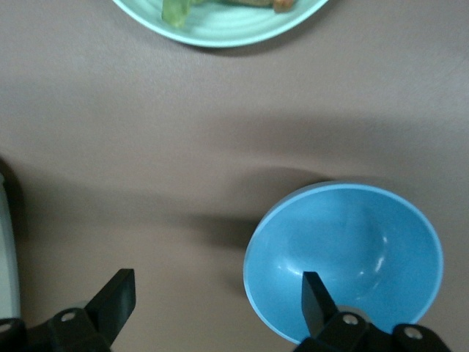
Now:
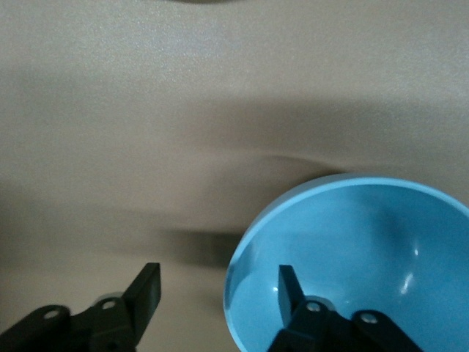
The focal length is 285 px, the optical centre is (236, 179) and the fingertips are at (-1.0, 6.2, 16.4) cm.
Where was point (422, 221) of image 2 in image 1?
[389, 217]
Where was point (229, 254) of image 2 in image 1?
[245, 239]
